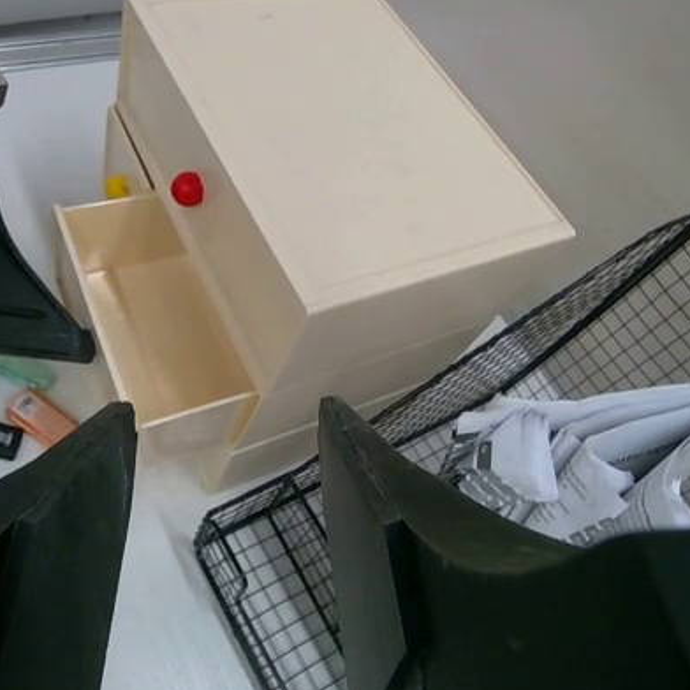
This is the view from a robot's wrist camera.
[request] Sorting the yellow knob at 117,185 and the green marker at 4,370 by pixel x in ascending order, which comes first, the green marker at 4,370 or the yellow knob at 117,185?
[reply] the green marker
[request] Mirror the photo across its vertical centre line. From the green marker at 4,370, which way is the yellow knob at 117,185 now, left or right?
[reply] left
